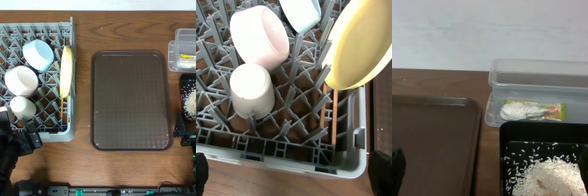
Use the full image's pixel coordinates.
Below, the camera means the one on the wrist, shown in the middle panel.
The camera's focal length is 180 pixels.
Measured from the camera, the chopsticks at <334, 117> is 13 in away.
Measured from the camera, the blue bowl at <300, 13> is 13 in away.
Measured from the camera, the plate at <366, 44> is 12 in away.
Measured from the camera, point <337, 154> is 12 in away.
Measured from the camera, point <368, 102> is 15 in away.
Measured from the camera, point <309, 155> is 13 in away.
